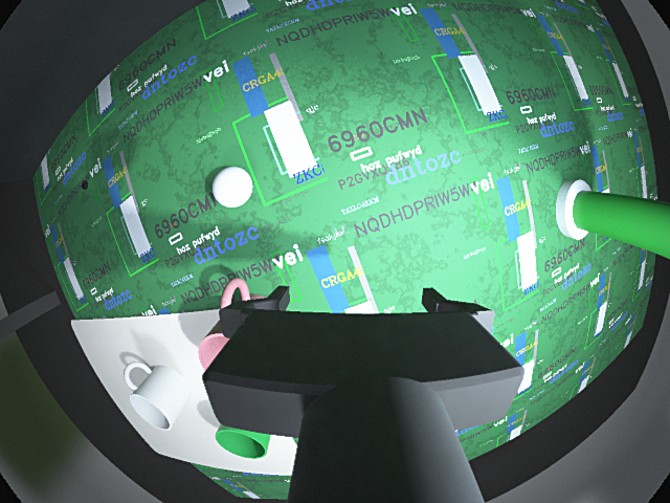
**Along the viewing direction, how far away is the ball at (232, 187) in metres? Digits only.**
0.219

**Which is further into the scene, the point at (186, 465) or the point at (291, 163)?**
point at (186, 465)

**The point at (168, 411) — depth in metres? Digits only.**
0.258

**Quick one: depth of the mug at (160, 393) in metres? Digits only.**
0.268

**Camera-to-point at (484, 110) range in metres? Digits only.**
0.233

